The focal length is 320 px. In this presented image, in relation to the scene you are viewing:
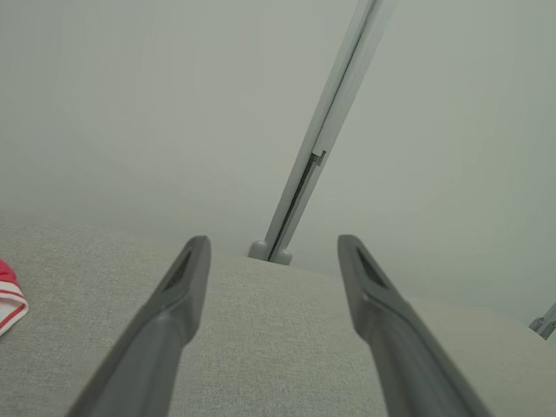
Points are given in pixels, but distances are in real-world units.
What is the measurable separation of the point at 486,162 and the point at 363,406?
731 millimetres

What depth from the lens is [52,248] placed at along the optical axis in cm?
35.1

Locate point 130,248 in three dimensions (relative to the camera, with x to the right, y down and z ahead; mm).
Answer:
(-184, 50, 404)

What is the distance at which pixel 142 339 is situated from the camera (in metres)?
0.07

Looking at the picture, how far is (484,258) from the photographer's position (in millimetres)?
918

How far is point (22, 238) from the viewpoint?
350mm

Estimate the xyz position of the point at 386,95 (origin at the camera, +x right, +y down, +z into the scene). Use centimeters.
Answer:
(23.3, -24.1, 69.4)

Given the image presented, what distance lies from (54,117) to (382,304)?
74.2cm

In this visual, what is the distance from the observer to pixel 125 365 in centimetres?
6.5

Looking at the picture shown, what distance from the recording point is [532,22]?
0.67 m

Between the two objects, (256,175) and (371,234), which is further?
(371,234)

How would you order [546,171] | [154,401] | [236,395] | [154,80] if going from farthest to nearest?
1. [546,171]
2. [154,80]
3. [236,395]
4. [154,401]

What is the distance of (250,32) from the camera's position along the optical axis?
0.62m

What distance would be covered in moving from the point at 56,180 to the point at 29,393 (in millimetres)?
587

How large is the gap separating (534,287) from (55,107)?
1.38m

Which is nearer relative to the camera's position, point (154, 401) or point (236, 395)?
point (154, 401)

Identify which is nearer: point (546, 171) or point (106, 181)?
point (106, 181)

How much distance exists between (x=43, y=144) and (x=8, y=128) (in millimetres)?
65

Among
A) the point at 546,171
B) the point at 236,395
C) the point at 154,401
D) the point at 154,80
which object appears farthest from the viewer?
the point at 546,171

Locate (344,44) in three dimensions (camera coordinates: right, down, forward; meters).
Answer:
(0.132, -0.327, 0.650)

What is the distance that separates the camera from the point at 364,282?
0.08 metres

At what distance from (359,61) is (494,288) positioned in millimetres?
811

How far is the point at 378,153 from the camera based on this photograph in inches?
29.38
